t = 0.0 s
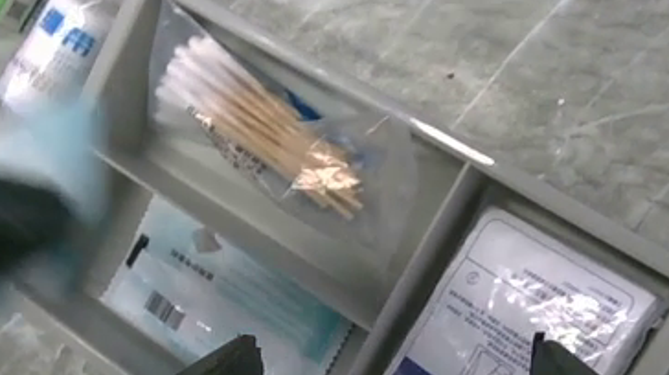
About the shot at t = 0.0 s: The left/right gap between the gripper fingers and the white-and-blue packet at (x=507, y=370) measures 0.034 meters right.
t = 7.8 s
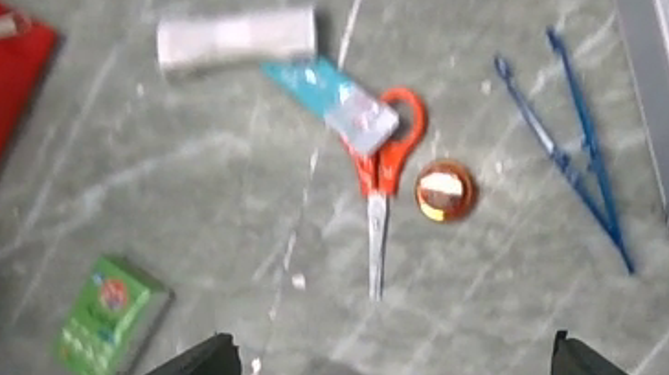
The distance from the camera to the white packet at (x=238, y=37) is 0.334 meters.
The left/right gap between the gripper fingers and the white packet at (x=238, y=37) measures 0.081 meters left.
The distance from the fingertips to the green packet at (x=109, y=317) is 0.239 meters.
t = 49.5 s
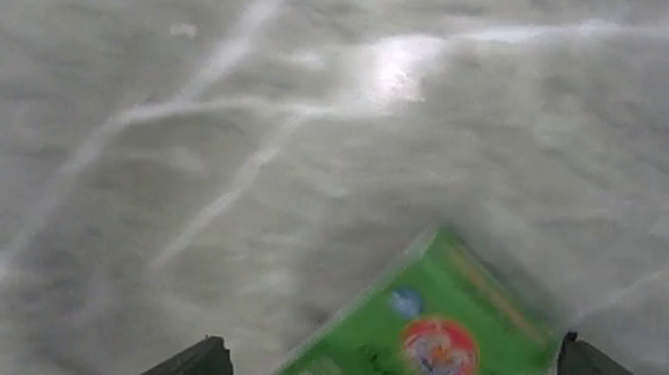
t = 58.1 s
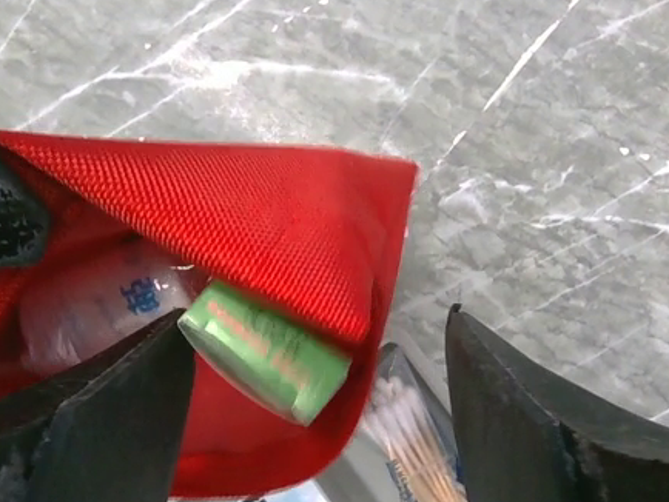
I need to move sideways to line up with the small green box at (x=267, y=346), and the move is 0.009 meters left.
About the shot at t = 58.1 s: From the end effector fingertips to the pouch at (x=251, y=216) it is 0.042 meters.
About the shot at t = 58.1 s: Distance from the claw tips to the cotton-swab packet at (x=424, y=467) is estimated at 0.166 meters.
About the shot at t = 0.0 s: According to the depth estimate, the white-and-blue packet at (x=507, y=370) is 0.237 meters from the camera.
